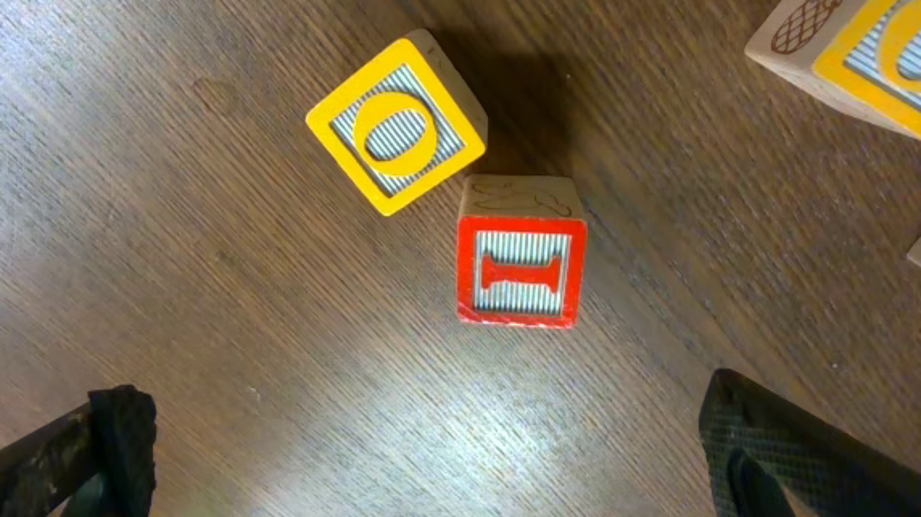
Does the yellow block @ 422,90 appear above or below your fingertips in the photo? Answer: Above
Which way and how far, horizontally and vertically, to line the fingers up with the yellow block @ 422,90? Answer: Right 0.3 centimeters / up 4.9 centimeters
